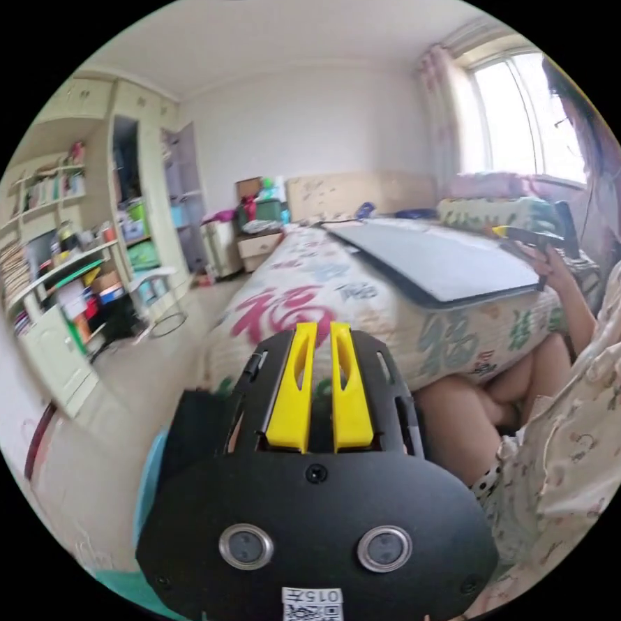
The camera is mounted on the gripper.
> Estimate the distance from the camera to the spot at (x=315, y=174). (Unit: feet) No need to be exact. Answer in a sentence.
The distance from the camera to the spot at (x=315, y=174) is 10 feet.
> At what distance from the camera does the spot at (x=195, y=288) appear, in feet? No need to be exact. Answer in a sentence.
Measured from the camera, the spot at (x=195, y=288) is 10 feet away.
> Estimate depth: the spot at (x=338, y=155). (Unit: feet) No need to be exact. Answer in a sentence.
The estimated depth of the spot at (x=338, y=155) from the camera is 9 feet.
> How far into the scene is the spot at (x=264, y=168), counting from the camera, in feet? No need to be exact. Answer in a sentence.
In camera coordinates, the spot at (x=264, y=168) has a depth of 10 feet.
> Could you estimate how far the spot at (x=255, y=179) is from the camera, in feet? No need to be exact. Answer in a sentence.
The range from the camera to the spot at (x=255, y=179) is 10 feet.
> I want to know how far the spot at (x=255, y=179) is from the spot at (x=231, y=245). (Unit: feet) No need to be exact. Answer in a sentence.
The Euclidean distance from the spot at (x=255, y=179) to the spot at (x=231, y=245) measures 4 feet.
